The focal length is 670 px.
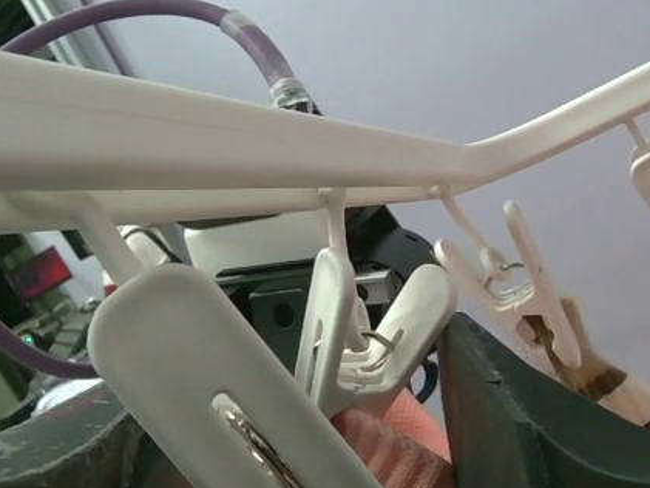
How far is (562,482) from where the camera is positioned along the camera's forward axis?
0.203 ft

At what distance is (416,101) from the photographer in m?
0.605

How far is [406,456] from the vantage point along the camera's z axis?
14.1 cm

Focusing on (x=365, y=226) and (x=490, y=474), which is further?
(x=365, y=226)

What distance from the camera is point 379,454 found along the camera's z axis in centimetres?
14.0

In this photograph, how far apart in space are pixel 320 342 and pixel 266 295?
0.075 metres

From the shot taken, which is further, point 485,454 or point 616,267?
point 616,267

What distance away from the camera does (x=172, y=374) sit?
0.079 meters

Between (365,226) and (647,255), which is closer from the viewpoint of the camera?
(365,226)

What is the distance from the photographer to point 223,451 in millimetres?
81

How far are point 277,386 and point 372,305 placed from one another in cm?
13.9

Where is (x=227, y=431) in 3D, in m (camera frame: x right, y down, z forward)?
(-0.012, 0.022, 0.081)

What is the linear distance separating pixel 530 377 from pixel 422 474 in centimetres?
5.1

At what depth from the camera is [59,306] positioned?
11.938ft

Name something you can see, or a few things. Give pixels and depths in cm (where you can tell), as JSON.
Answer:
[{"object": "clip", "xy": [413, 321], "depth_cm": 14.4}, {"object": "hanger", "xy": [6, 85]}]

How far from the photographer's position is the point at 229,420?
8.1cm

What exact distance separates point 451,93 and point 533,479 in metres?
0.547

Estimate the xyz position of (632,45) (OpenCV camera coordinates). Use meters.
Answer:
(0.236, -0.152, 0.497)
